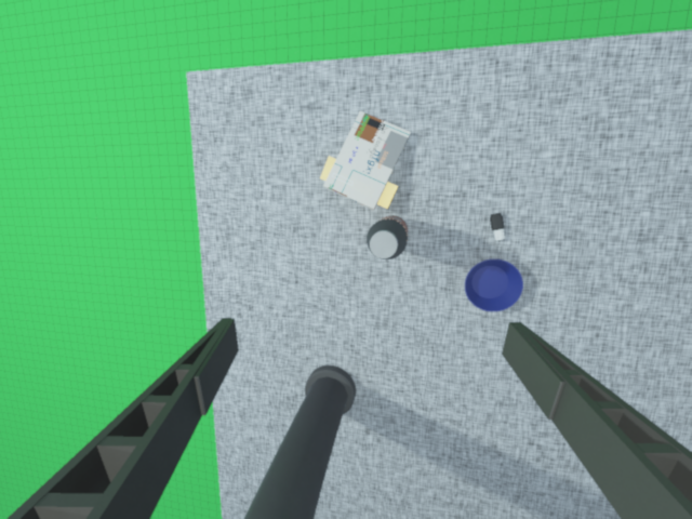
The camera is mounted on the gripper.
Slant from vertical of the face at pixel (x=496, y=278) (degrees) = 90
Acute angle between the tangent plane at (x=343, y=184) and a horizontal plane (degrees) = 17
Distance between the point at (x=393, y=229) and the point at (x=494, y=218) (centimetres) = 18
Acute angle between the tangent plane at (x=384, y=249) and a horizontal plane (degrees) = 0
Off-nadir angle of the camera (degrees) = 16
